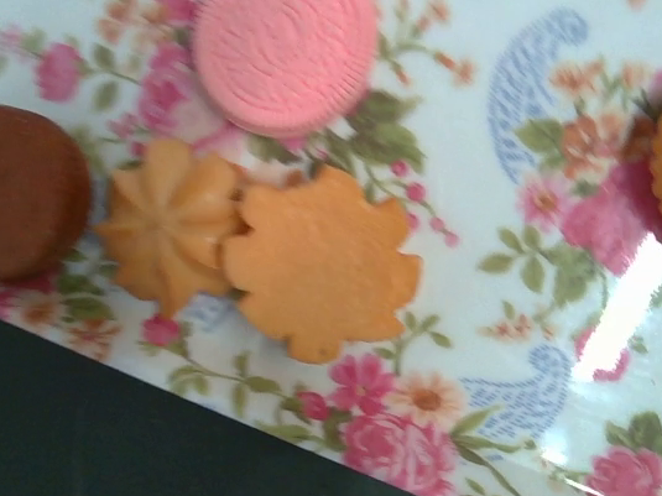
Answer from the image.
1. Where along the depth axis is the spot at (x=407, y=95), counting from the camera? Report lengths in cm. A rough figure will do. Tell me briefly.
The camera depth at the spot at (x=407, y=95) is 13 cm.
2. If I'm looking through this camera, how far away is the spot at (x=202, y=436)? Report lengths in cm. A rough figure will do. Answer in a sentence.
Measured from the camera, the spot at (x=202, y=436) is 14 cm away.
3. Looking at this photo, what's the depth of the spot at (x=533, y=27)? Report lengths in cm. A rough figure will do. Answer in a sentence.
The spot at (x=533, y=27) lies at roughly 13 cm from the camera.
